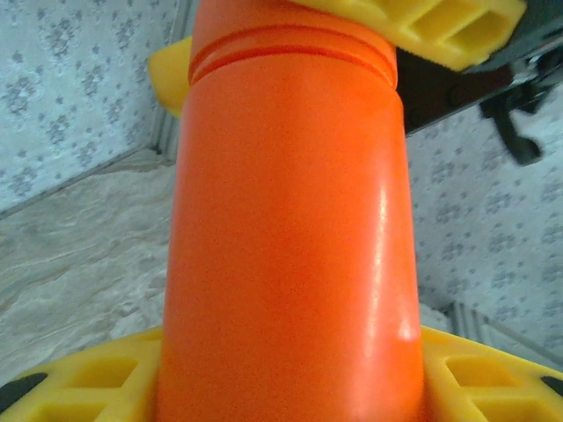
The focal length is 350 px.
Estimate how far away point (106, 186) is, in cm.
58.5
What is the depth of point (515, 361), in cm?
6.5
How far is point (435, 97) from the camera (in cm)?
11.0
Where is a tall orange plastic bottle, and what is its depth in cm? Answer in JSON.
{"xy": [292, 324], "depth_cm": 5.1}
